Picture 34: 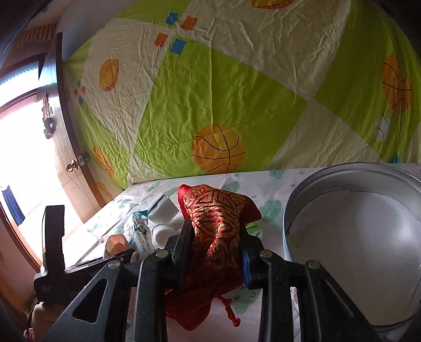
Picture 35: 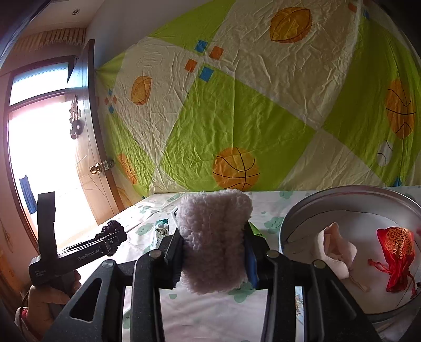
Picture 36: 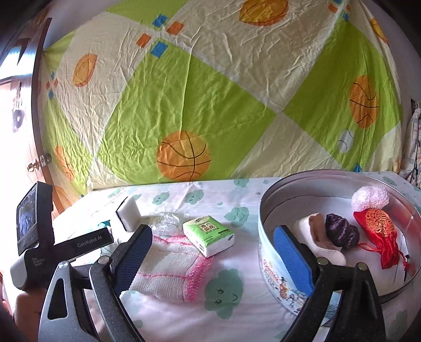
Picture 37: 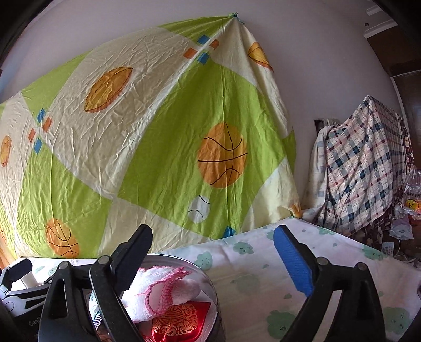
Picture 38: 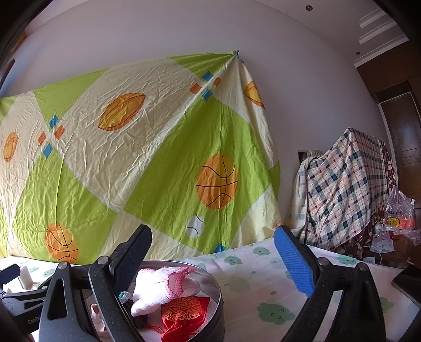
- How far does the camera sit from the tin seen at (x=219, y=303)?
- 15.9 centimeters.
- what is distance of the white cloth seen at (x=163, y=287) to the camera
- 16.1 centimeters.
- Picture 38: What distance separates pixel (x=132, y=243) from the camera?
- 8.6 centimeters.
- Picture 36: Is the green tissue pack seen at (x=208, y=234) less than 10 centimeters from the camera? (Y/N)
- N.
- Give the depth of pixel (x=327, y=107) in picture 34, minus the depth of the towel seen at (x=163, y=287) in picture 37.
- 12.6 centimeters.
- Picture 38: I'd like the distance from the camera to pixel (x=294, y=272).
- 7.6 centimeters.
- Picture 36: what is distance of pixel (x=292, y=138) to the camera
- 36.7 centimeters.
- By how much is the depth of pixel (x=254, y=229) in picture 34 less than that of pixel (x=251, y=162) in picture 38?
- 28.7 centimeters.
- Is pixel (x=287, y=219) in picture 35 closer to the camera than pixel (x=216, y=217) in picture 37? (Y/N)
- Y.
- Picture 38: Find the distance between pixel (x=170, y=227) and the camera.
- 44.7 centimeters.
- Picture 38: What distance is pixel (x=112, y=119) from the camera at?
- 38.5 centimeters.
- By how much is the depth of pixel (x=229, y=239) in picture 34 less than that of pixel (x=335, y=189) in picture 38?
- 38.9 centimeters.
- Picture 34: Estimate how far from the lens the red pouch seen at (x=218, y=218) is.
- 10.2 centimeters.
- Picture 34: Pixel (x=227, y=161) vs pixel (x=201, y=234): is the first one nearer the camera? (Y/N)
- N.
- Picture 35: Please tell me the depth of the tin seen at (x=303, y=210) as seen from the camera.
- 25.1 centimeters.
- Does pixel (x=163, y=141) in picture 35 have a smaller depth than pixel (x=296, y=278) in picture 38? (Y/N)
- N.
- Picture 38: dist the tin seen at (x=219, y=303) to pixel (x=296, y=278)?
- 13.5 centimeters.
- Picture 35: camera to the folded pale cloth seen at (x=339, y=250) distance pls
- 16.1 centimeters.
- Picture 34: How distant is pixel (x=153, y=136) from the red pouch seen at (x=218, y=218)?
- 42.9 centimeters.
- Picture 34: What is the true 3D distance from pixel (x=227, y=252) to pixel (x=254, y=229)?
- 14.1 centimeters.
